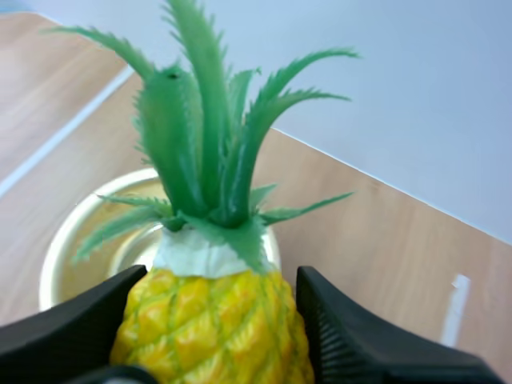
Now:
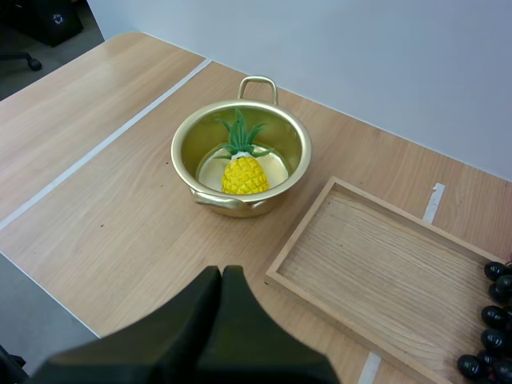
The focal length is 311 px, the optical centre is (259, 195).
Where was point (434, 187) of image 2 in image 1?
[454, 282]
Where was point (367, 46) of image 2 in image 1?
[370, 77]
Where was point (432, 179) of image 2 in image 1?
[451, 268]
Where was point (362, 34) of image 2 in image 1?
[362, 59]
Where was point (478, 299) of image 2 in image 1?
out of view
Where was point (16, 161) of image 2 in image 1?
out of view
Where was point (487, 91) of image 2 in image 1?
out of view
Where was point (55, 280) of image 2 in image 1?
out of view
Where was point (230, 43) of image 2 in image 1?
[161, 45]
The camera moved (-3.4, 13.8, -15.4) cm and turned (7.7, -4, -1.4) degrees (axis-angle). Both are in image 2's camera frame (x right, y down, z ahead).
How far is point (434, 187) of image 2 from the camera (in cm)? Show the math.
Match in image 1: (454, 282)
Lens distortion: small
With the camera's turn undone = (454, 282) rotated by (-7.7, 4, 1.4) degrees = (494, 340)
Parallax in y = 340 - 187 = 153 px
Pixels from centre = 340 - 195 = 145 px
Depth = (focal length * move down - pixels from centre * move ahead) / parallax = (311 * 13.8 - 145 * (-15.4)) / 153 = (4291.8 - (-2233)) / 153 = 6524.8 / 153 = 42.6 cm
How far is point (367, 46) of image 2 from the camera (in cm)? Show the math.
Match in image 1: (370, 77)
Lens distortion: small
With the camera's turn undone = (370, 77) rotated by (-7.7, 4, 1.4) degrees = (392, 123)
Parallax in y = 123 - 46 = 77 px
Pixels from centre = 123 - 195 = -72 px
Depth = (focal length * move down - pixels from centre * move ahead) / parallax = (311 * 13.8 - (-72) * (-15.4)) / 77 = (4291.8 - 1108.8) / 77 = 3183 / 77 = 41.3 cm
